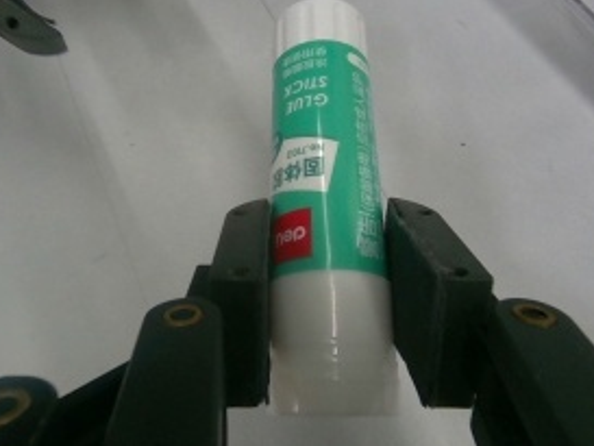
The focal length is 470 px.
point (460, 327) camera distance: 7.3cm
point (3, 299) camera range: 17.4cm
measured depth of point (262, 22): 19.9cm
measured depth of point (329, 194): 8.4cm
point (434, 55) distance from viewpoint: 18.2cm
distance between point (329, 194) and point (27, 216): 15.1cm
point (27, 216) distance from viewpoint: 18.4cm
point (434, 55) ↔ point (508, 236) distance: 7.5cm
